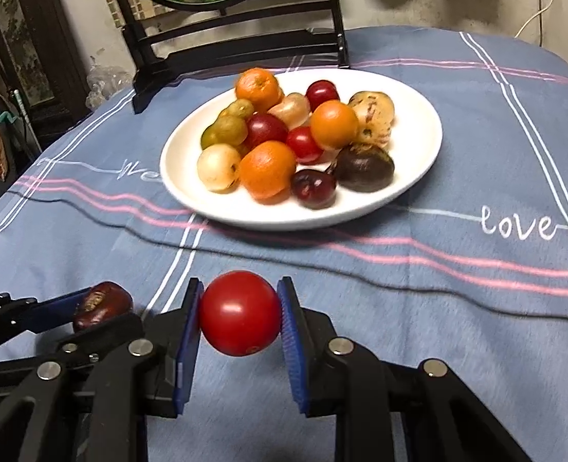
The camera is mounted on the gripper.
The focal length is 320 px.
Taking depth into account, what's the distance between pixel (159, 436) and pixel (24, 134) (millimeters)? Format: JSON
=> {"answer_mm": 2056}
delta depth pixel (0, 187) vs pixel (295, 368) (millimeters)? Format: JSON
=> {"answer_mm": 1197}
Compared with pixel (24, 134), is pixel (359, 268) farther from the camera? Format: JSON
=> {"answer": false}
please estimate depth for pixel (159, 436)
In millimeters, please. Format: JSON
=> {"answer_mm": 140}
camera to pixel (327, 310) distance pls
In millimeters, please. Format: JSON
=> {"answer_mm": 181}
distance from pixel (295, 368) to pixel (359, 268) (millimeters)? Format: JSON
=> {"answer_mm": 123}
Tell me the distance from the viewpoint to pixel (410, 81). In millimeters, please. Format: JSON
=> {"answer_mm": 341}
